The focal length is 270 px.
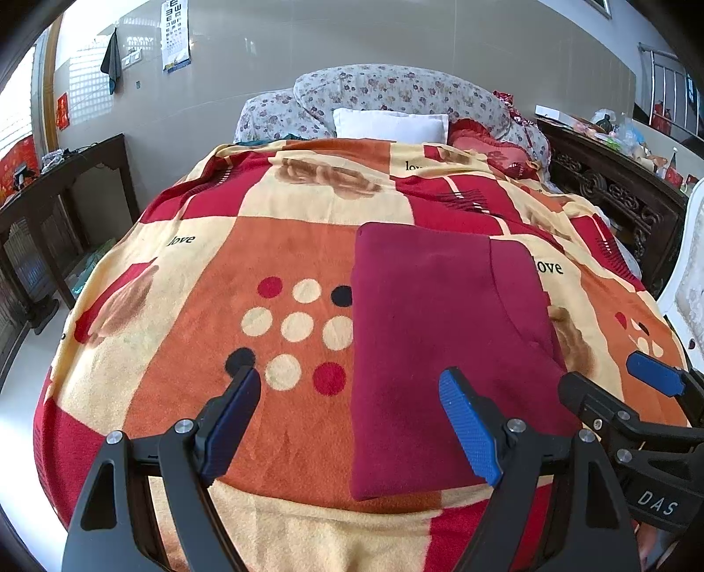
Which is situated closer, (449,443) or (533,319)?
(449,443)

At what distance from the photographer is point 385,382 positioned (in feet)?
0.528

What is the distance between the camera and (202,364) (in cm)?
21.2

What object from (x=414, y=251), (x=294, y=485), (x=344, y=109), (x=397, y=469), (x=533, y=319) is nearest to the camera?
(x=397, y=469)

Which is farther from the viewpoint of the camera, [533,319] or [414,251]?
[414,251]

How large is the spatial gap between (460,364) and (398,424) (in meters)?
0.058

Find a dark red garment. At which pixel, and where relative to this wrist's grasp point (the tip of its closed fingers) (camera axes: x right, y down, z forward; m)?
(440, 335), offset (0.064, -0.008, 0.050)

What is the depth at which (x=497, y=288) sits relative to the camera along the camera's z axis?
0.696ft

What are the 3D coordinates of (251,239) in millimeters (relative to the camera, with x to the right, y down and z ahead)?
(-130, -75, 335)

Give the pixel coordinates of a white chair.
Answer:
(691,282)

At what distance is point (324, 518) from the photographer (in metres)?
0.131

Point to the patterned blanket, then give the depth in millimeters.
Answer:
(247, 282), 288 millimeters

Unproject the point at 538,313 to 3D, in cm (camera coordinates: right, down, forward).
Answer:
(15.3, 1.4, 18.0)

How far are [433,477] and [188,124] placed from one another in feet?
5.414

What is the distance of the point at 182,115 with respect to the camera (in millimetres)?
999

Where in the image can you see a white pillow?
(390, 125)

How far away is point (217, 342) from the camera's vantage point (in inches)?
9.10

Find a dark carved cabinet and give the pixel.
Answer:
(616, 184)

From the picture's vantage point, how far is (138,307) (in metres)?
0.234

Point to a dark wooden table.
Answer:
(57, 184)

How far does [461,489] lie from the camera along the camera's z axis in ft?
0.466

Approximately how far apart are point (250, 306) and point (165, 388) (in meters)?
0.121

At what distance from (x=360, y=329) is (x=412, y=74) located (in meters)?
1.051
